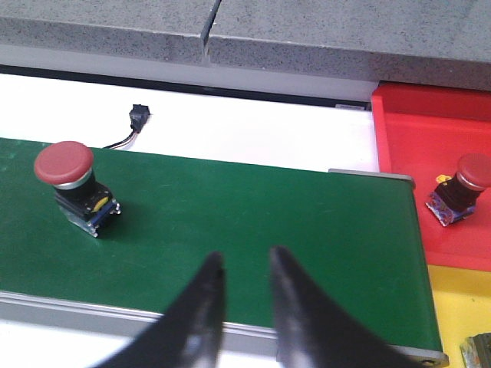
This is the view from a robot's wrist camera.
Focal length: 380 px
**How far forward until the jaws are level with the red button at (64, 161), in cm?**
15 cm

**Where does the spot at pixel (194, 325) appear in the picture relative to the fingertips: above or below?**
below

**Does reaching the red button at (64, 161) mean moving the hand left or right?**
left

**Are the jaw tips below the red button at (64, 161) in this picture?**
yes

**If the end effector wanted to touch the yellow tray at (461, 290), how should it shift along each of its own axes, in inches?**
8 in right, 6 in down and 8 in forward

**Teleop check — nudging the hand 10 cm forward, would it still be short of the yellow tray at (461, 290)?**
yes

